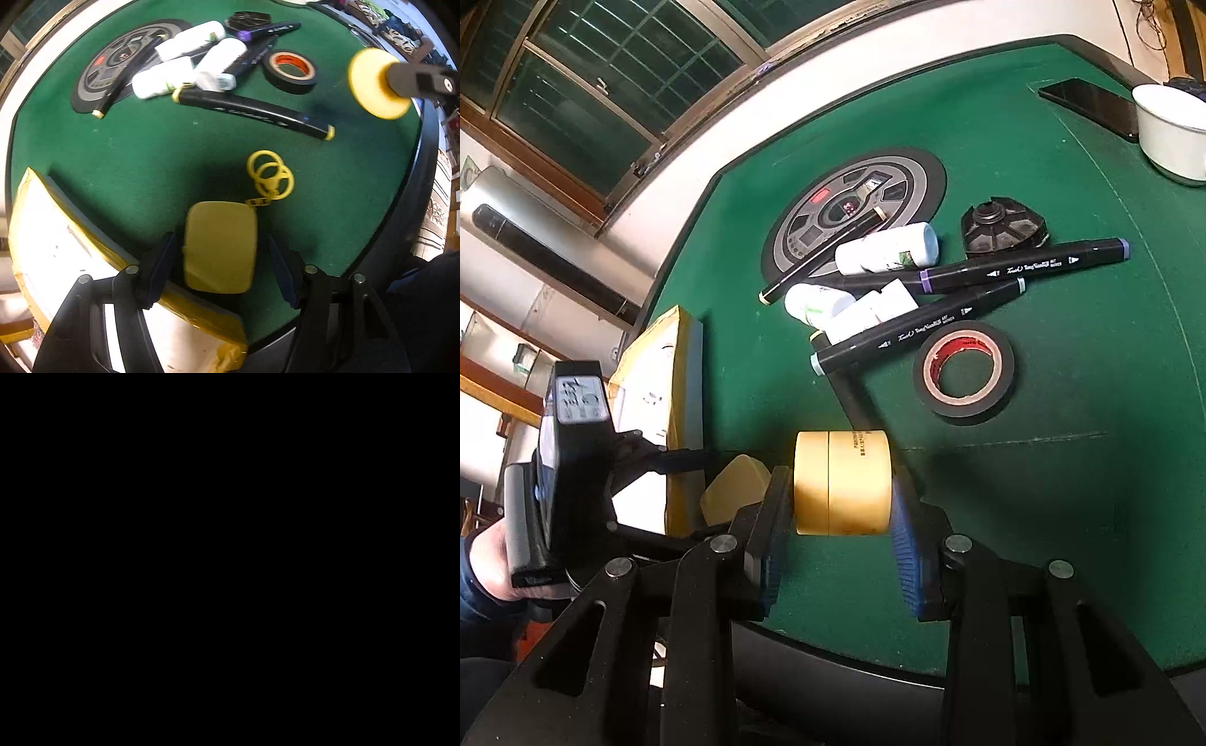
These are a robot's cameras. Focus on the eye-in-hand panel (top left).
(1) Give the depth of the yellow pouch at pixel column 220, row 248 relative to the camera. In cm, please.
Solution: It's about 10.7cm away.
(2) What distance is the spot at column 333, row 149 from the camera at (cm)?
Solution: Maybe 13.3cm.
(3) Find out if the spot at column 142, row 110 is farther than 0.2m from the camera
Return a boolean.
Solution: false
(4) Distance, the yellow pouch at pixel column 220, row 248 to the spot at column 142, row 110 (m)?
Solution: It comes to 0.152m.
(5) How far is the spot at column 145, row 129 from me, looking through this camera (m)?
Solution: 0.152m from the camera.
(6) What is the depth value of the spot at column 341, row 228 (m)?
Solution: Approximately 0.122m.
